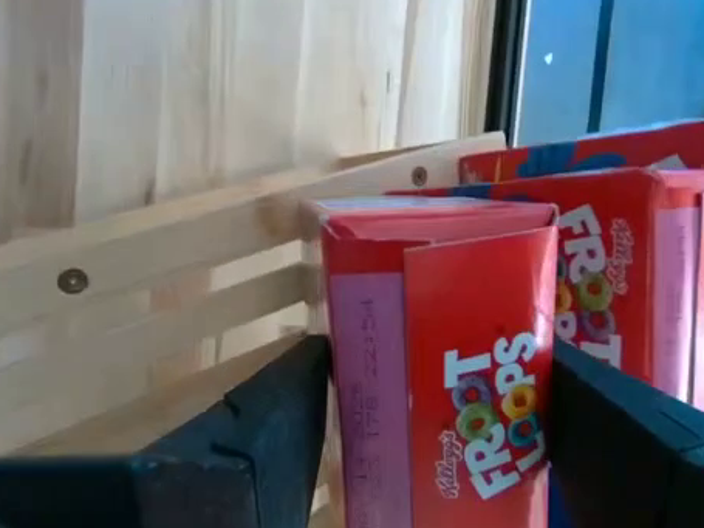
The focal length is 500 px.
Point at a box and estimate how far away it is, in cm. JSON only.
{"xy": [438, 264], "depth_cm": 8.3}
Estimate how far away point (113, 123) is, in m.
0.306
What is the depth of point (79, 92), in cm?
29.4
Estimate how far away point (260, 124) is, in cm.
35.5
